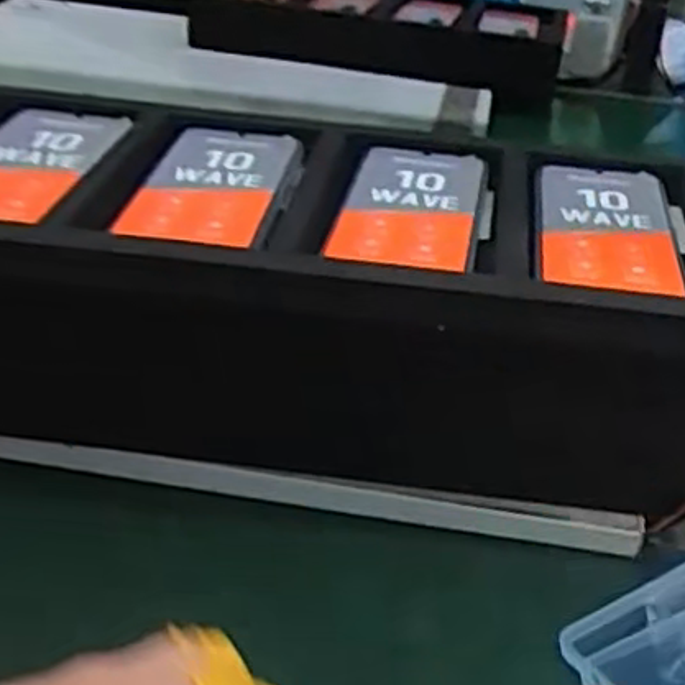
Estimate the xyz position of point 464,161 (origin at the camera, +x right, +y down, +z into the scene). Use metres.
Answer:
(0.076, -0.113, 0.643)

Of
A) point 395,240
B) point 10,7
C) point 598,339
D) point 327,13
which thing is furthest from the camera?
point 10,7

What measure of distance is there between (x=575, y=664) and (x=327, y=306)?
0.219 meters

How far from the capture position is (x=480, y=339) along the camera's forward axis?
50.1cm

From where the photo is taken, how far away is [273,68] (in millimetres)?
1330

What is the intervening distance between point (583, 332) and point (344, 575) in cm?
18.9

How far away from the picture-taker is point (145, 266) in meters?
0.502

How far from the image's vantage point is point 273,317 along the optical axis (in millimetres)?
515

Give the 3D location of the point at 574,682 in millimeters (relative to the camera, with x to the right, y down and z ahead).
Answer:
(117, 171, 502)

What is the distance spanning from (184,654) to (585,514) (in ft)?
0.963

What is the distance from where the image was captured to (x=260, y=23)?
1.357m

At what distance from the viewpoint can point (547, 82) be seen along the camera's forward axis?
125.9cm

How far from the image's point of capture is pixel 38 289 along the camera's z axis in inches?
20.57

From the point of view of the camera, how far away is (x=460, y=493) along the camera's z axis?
0.597 metres

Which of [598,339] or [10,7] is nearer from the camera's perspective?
[598,339]

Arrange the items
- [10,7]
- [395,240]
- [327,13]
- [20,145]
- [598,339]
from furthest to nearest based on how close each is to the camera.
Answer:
[10,7], [327,13], [20,145], [395,240], [598,339]

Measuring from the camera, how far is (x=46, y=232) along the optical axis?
0.510 meters

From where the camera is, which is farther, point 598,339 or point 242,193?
point 242,193

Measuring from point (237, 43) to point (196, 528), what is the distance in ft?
3.070

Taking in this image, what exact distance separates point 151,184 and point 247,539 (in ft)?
0.688

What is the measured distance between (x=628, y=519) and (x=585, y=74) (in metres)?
0.986

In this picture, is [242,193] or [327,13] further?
[327,13]

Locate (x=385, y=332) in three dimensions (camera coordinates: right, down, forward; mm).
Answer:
(21, -5, 507)
